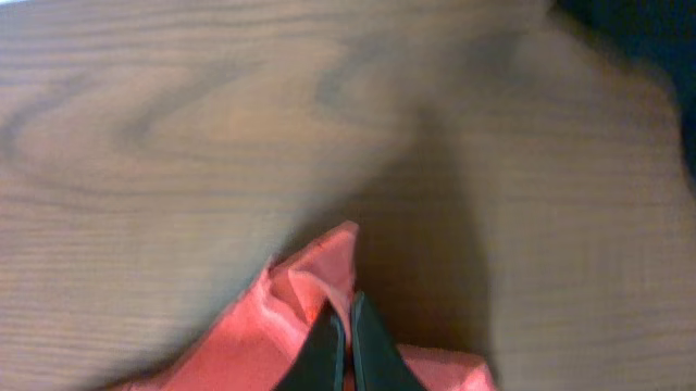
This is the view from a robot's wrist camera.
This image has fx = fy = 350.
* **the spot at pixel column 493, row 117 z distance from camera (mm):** 190
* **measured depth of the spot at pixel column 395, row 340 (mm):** 204
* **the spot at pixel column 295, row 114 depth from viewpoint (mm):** 211
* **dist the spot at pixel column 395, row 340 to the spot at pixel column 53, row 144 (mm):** 264
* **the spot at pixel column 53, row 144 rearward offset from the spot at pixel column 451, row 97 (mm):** 50
